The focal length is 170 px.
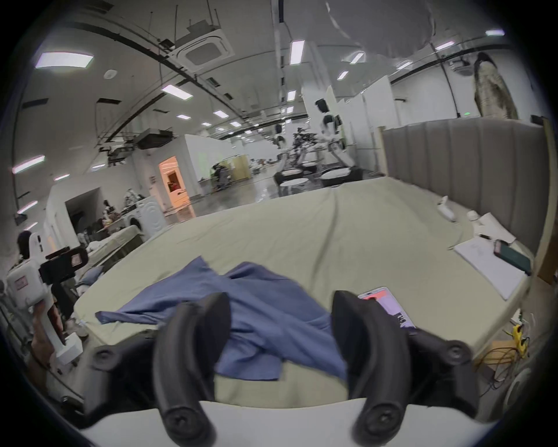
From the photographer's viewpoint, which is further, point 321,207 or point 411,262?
point 321,207

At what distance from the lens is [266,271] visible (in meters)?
0.392

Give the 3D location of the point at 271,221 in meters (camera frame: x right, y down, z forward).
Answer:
(-0.037, -0.012, 0.770)

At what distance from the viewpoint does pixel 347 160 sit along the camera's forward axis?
2446mm

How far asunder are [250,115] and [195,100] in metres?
3.148

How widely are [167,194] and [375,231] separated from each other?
884.2 cm

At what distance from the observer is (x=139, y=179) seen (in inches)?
230.11

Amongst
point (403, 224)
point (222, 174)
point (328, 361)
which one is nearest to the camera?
point (328, 361)

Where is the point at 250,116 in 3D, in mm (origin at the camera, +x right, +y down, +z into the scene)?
(-1557, -5956, 7909)

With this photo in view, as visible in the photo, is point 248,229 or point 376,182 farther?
point 376,182

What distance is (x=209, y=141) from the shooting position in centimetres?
799.1

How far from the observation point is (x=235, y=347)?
219 mm

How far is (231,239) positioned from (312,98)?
21.090 ft

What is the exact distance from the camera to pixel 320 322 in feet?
0.778

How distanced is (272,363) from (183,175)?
27.325 ft

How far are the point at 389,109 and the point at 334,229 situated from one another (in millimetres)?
2744

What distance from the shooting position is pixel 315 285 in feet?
1.107

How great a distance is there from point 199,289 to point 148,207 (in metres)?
2.925

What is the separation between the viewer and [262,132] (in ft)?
26.279

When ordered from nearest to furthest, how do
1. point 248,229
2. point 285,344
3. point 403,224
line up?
point 285,344 < point 403,224 < point 248,229

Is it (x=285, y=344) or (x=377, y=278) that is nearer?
(x=285, y=344)

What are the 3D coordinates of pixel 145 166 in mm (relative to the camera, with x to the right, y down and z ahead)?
(-6374, -2745, 5888)

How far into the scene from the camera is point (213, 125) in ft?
25.220
